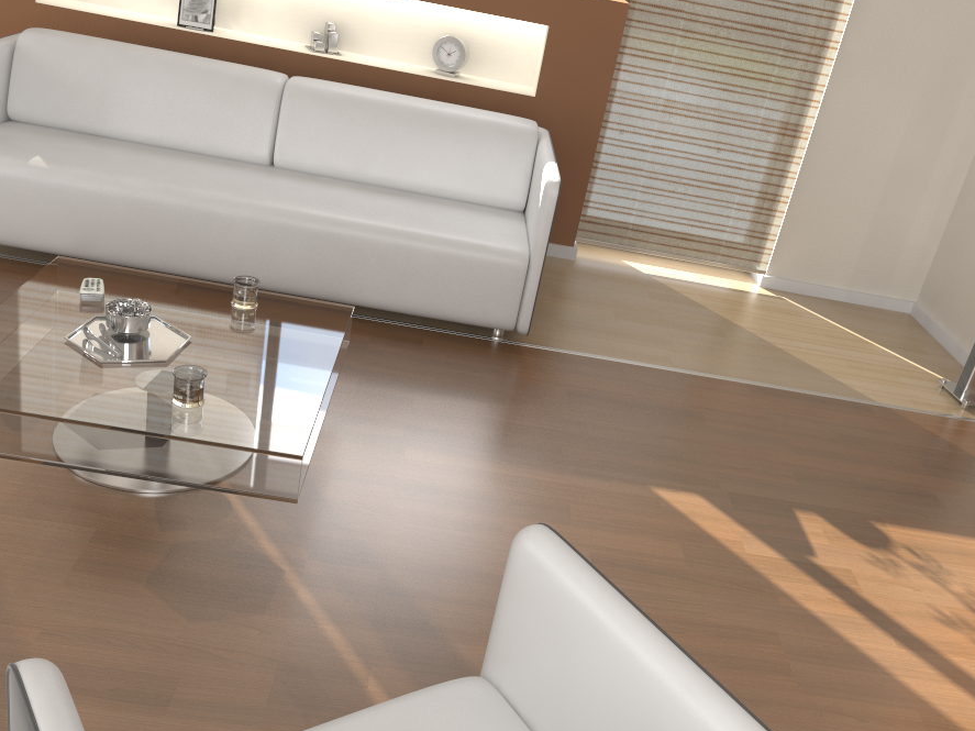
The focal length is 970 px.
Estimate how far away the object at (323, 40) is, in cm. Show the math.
Edges: (330, 21), (331, 54)
True span ~ 15.2 cm
Span in pixels = sqrt((331 - 330)**2 + (54 - 21)**2) = 33 px
Distance = focal length * true span / span in pixels = 970 * 15.2 / 33 = 446.8 cm
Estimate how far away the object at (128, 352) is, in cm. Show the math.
Edges: (65, 340), (190, 340)
True span ~ 32.5 cm
Span in pixels = 190 - 65 = 125 px
Distance = focal length * true span / span in pixels = 970 * 32.5 / 125 = 252.2 cm
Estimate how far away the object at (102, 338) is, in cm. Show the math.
Edges: (92, 319), (123, 357)
True span ~ 12.5 cm
Span in pixels = sqrt((123 - 92)**2 + (357 - 319)**2) = 49 px
Distance = focal length * true span / span in pixels = 970 * 12.5 / 49 = 247.4 cm
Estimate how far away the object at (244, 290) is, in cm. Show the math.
Edges: (246, 275), (246, 309)
True span ~ 10.0 cm
Span in pixels = 309 - 275 = 34 px
Distance = focal length * true span / span in pixels = 970 * 10.0 / 34 = 285.3 cm
